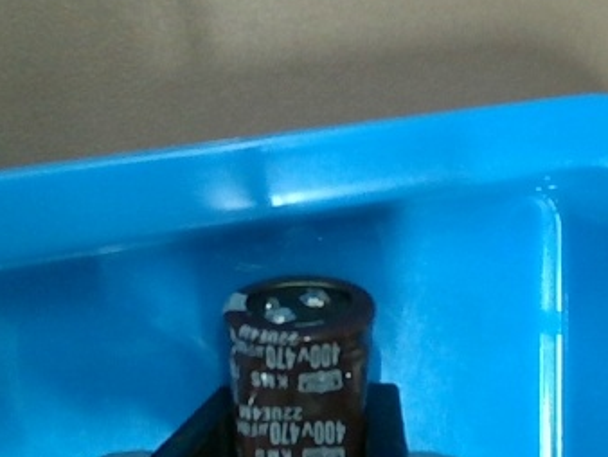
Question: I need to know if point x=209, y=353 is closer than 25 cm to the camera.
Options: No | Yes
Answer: Yes

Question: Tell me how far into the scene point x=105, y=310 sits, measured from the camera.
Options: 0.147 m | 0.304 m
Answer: 0.147 m

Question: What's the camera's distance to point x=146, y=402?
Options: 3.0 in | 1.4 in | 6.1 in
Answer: 6.1 in

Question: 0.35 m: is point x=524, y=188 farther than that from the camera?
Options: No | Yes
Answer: No

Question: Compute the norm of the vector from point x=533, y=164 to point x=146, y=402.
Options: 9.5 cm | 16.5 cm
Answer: 9.5 cm

